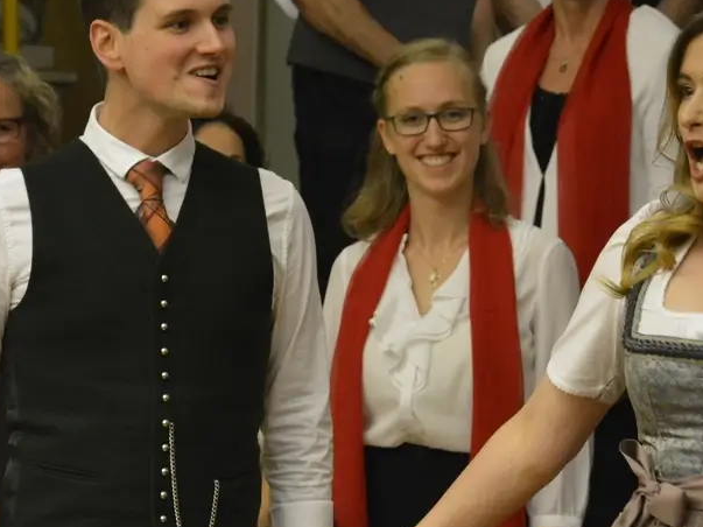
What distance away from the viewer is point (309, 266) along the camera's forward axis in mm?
5326

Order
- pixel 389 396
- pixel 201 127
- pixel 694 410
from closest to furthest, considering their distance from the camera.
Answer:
1. pixel 694 410
2. pixel 389 396
3. pixel 201 127

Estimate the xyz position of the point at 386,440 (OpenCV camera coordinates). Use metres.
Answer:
(0.05, 0.27, 6.66)

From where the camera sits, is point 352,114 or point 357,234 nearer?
point 357,234

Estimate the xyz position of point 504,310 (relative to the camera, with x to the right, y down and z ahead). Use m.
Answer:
(0.23, 0.07, 6.65)

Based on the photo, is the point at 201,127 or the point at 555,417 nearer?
the point at 555,417

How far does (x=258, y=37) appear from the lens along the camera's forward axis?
9.91 m

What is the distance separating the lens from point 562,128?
24.9 feet

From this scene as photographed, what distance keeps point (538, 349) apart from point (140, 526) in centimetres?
181

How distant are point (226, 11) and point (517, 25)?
3.90 meters

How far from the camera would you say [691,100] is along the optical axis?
4.64 metres

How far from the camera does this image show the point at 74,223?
5.02 m

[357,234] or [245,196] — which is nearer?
[245,196]

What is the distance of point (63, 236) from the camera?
4.99 meters

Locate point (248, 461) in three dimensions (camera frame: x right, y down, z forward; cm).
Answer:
(-12, 24, 520)

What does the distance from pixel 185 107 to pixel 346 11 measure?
385cm

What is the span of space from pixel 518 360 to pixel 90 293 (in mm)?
1740

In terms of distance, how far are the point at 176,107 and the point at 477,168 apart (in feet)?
6.38

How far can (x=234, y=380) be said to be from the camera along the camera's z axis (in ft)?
16.8

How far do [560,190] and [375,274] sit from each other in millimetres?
764

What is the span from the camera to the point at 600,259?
193 inches

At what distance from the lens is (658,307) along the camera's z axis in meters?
4.66

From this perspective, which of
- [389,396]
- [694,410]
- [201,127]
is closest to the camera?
[694,410]
